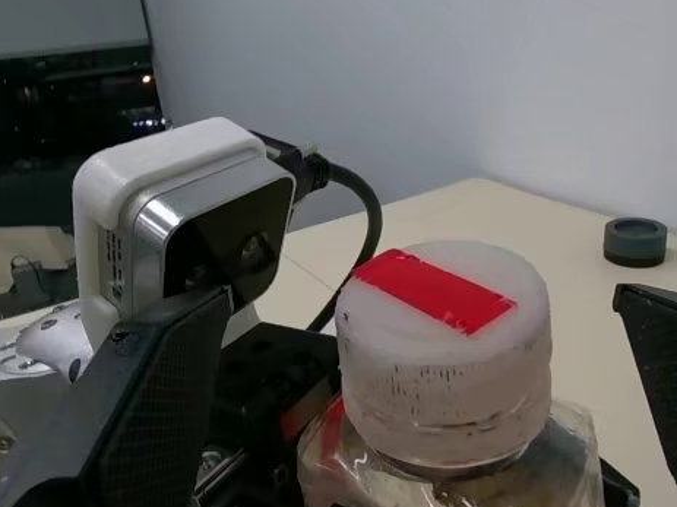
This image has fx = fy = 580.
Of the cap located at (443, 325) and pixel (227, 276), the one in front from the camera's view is the cap located at (443, 325).
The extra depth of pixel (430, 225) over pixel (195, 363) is 63.6 cm.
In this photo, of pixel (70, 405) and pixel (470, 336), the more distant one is pixel (470, 336).
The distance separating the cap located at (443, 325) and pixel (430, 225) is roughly 63.7 cm.
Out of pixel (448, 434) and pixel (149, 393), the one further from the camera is pixel (448, 434).
